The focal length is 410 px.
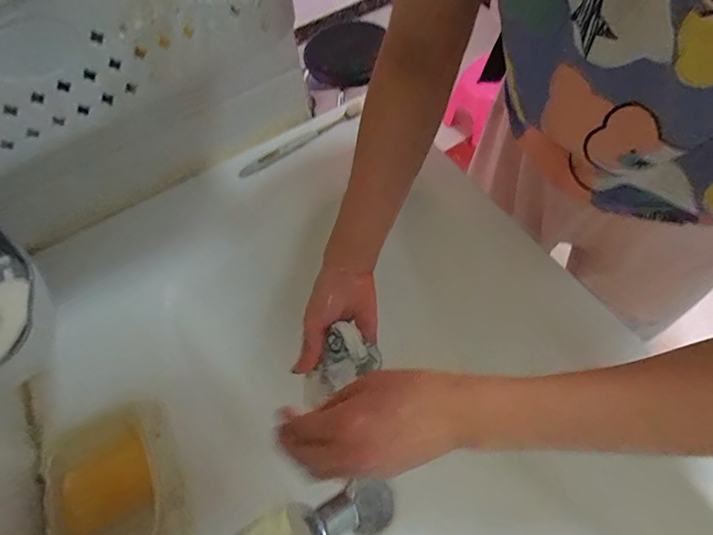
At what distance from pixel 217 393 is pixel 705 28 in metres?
0.488

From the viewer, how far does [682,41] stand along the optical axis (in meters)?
0.193

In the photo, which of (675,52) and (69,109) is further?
(69,109)

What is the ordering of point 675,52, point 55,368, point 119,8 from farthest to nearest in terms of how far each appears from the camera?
point 55,368 → point 119,8 → point 675,52

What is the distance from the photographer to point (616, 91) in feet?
0.813

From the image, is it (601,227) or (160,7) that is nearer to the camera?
(160,7)

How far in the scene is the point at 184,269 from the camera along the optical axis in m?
0.444

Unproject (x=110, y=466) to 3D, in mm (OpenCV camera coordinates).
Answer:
(-212, 171, 352)

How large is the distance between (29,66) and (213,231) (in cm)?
24.1

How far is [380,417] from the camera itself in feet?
0.879

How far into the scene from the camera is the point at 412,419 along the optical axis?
26.5 cm

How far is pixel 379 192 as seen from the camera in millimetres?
408

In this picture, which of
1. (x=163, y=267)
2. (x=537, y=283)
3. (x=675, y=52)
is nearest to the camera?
(x=675, y=52)

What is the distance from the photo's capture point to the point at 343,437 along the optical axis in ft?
0.866

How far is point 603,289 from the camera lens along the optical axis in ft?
1.778

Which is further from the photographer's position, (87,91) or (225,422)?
(225,422)

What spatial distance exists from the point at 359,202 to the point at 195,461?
0.320 metres

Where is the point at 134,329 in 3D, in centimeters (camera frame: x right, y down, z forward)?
(-22.6, 6.3, 41.6)

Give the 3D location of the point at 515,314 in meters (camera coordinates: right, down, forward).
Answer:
(0.265, 0.079, 0.682)

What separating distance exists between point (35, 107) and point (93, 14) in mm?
68

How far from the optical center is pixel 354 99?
1.798ft

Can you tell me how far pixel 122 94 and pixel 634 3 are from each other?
30.0 centimetres

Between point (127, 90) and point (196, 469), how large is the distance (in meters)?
0.365
